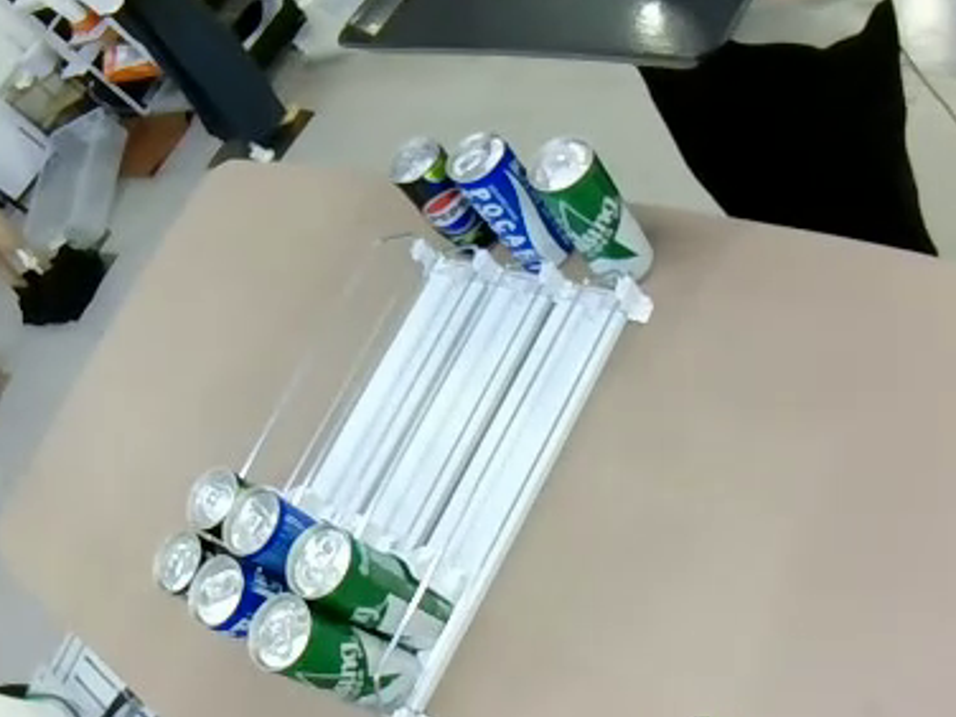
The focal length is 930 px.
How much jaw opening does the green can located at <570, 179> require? Approx. 5 cm.
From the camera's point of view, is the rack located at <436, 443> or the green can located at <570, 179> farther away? The rack.
